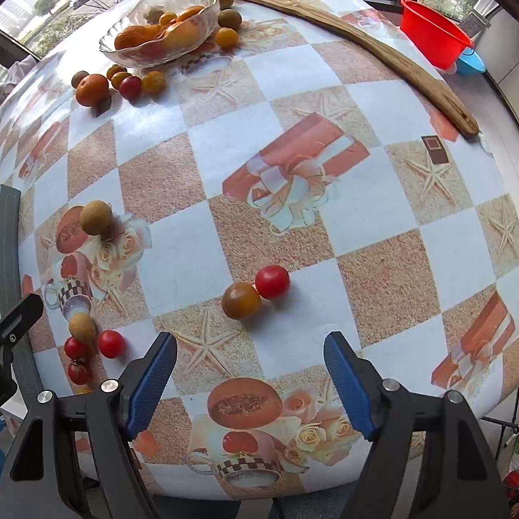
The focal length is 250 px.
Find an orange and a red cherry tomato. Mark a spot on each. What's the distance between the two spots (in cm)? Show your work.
Orange: at (154, 82), depth ≈ 15.3 cm
Red cherry tomato: at (272, 280), depth ≈ 13.8 cm
Offset across the image ≈ 19.3 cm
Depth offset = 15.3 - 13.8 = 1.5 cm
Straight-line distance = sqrt(offset across the image^2 + depth offset^2) = sqrt(19.3^2 + 1.5^2) = 19.4 cm
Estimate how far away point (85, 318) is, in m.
0.160
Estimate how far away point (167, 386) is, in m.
0.162
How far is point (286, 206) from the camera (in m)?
0.152
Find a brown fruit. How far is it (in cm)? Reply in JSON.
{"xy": [96, 213], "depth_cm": 15.1}
